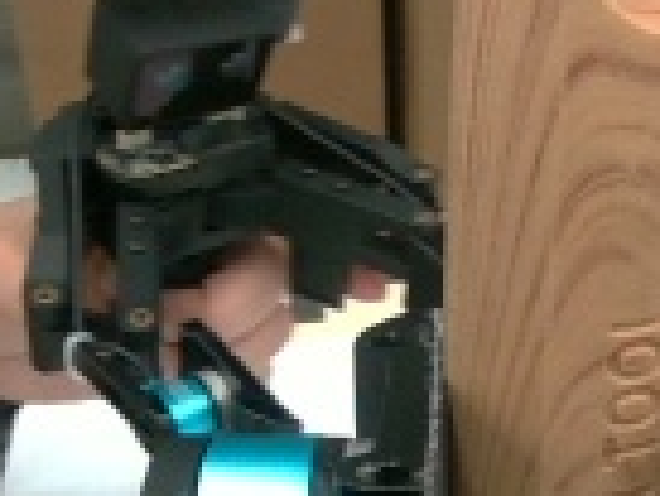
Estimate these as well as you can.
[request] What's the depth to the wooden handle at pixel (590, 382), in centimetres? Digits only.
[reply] 8
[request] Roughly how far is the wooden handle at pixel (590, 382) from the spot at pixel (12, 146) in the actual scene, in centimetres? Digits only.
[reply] 281
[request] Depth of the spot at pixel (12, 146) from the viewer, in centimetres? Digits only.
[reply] 277
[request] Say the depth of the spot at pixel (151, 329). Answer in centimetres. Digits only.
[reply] 26
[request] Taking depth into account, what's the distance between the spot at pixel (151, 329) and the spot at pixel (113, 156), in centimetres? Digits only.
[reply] 5
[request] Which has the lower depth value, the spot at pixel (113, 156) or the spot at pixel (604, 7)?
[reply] spot at pixel (604, 7)
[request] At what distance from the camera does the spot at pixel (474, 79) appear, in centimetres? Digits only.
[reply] 8
